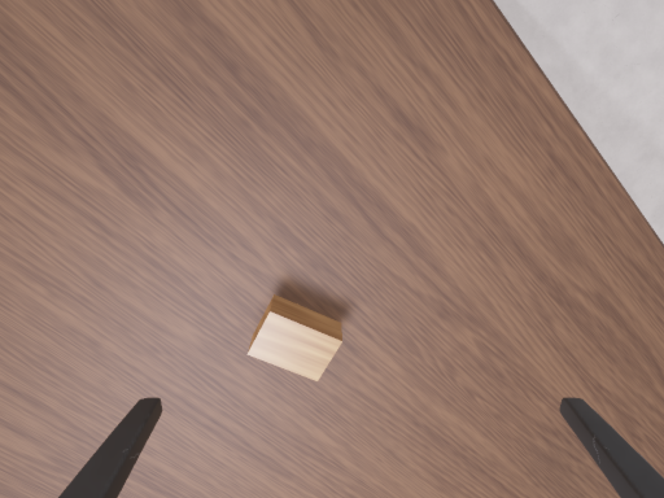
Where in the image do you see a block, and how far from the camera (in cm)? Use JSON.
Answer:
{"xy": [296, 339], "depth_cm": 22.5}

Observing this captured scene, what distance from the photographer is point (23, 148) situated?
19.9cm

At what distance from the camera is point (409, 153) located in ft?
0.662

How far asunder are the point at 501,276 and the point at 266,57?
173 millimetres

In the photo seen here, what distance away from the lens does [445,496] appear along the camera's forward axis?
1.007 feet

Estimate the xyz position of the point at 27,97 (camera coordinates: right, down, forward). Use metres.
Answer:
(-0.143, -0.071, 0.190)

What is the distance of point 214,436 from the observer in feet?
0.915

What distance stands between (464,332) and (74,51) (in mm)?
252

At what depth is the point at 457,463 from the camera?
11.54 inches

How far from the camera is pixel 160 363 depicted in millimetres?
253

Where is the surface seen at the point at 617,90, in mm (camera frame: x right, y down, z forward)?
(725, -403, 984)

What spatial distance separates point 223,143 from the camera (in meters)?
0.199

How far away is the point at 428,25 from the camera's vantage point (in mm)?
178
